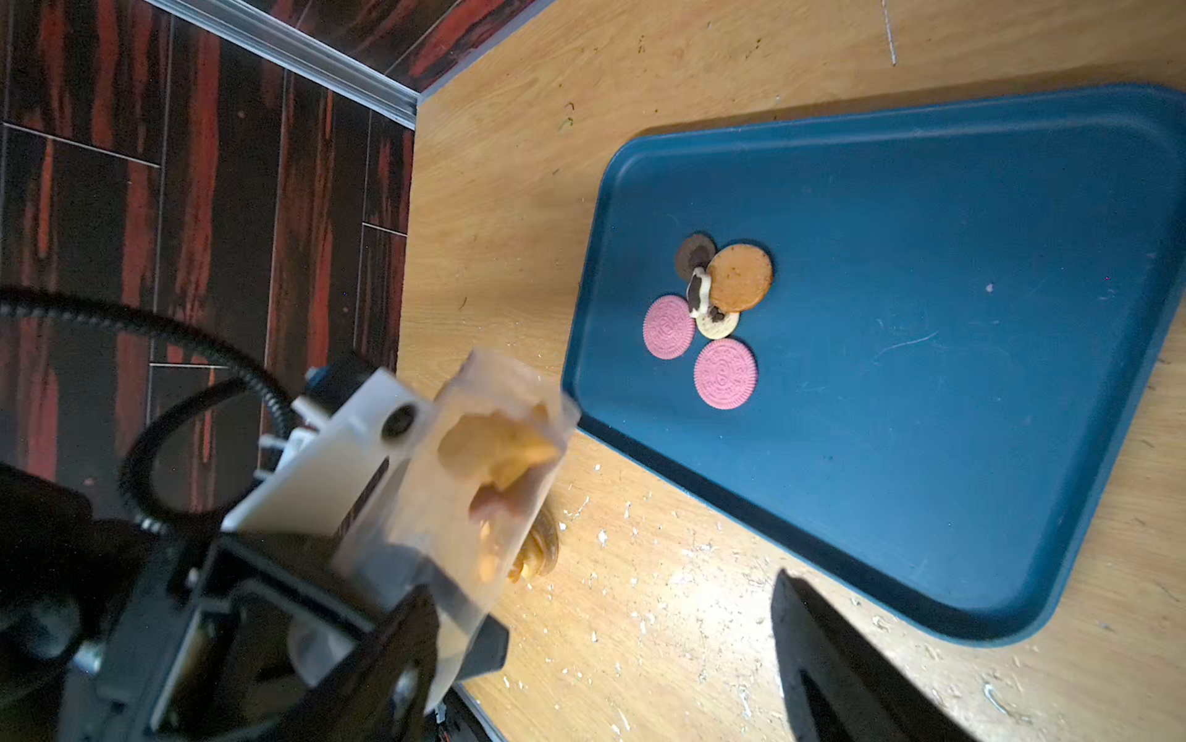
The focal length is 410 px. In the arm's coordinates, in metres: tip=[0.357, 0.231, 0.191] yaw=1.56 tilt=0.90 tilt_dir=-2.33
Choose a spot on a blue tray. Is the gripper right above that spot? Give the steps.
Blue tray: pixel (962, 417)
Where the gripper would land: (829, 496)
Error right in the image ≈ 0.058 m
Error up in the image ≈ 0.041 m
Image right, in the arm's axes = (cos(yaw), sin(yaw)) = (cos(1.56), sin(1.56)) = (0.011, 1.000)
Image up, in the arm's axes = (-sin(yaw), cos(yaw)) = (-1.000, 0.011)
Move = error right × image right + error up × image up = 0.058 × (0.011, 1.000) + 0.041 × (-1.000, 0.011) = (-0.040, 0.058) m
Goal = tip + move = (0.357, 0.231) + (-0.040, 0.058) = (0.317, 0.289) m
Distance to move = √((-0.040)² + 0.058²) = 0.070 m
Lined up (within 0.02 m)? 0.070 ≥ 0.02, so no
